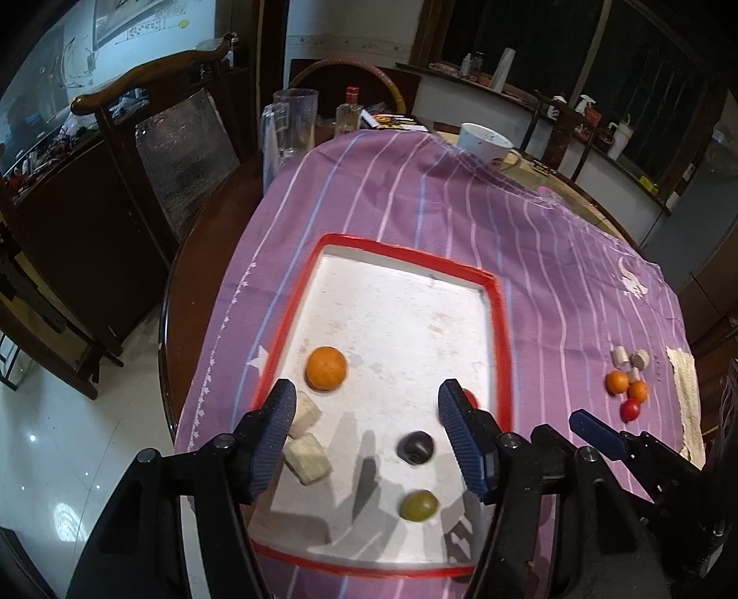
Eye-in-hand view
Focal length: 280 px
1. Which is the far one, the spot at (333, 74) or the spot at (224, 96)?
The spot at (333, 74)
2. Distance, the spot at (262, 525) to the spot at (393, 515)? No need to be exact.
Approximately 10 cm
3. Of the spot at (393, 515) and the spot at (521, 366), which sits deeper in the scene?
The spot at (521, 366)
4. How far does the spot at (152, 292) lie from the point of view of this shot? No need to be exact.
Approximately 97 cm
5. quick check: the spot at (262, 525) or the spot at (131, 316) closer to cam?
The spot at (262, 525)
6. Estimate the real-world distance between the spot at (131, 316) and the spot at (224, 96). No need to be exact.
Approximately 95 cm
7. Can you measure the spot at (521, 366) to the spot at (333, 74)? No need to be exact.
Approximately 177 cm
